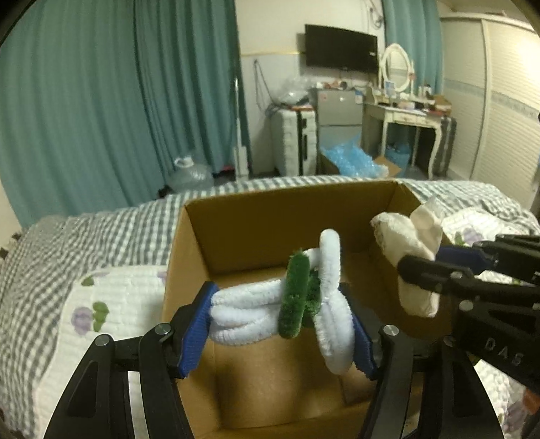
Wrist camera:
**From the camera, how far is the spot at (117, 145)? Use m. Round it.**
1.17 m

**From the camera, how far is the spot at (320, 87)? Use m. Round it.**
1.42 m

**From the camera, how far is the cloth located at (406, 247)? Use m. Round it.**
0.12 m

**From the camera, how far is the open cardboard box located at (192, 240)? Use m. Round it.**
0.18 m

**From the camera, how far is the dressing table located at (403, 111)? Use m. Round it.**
1.44 m

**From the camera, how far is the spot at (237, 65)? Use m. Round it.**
1.55 m

